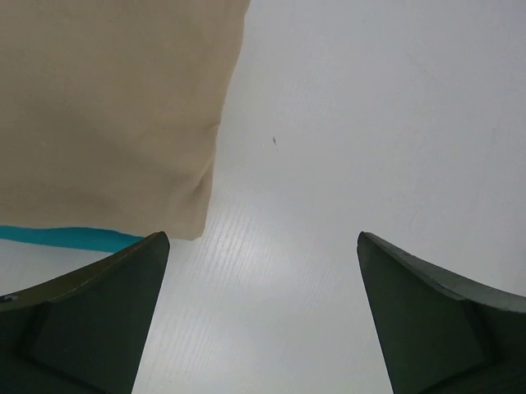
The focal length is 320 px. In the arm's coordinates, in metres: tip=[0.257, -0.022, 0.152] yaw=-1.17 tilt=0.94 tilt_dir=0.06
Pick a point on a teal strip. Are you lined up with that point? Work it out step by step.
Teal strip: at (66, 237)
Going straight down, the gripper lands at: (202, 221)
Gap right in the picture ≈ -0.096 m
Gap up in the picture ≈ -0.009 m
Picture right, in the arm's axes = (cos(yaw), sin(yaw)) = (cos(-1.17), sin(-1.17)) = (0.390, -0.921)
Picture up, in the arm's axes = (-sin(yaw), cos(yaw)) = (0.921, 0.390)
Move = gap right × picture right + gap up × picture up = -0.096 × (0.390, -0.921) + (-0.009) × (0.921, 0.390) = (-0.046, 0.085) m
Target = tip + move = (0.257, -0.022) + (-0.046, 0.085) = (0.211, 0.063) m
Length of the move = √((-0.046)² + 0.085²) = 0.097 m
Lined up (within 0.02 m)? 0.097 ≥ 0.02, so no
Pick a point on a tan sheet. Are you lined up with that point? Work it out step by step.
Tan sheet: at (106, 106)
Going straight down, the gripper lands at: (202, 221)
Gap right in the picture ≈ -0.069 m
Gap up in the picture ≈ 0.079 m
Picture right, in the arm's axes = (cos(yaw), sin(yaw)) = (cos(-1.17), sin(-1.17)) = (0.390, -0.921)
Picture up, in the arm's axes = (-sin(yaw), cos(yaw)) = (0.921, 0.390)
Move = gap right × picture right + gap up × picture up = -0.069 × (0.390, -0.921) + 0.079 × (0.921, 0.390) = (0.046, 0.094) m
Target = tip + move = (0.257, -0.022) + (0.046, 0.094) = (0.303, 0.072) m
Length of the move = √(0.046² + 0.094²) = 0.105 m
Lined up (within 0.02 m)? 0.105 ≥ 0.02, so no
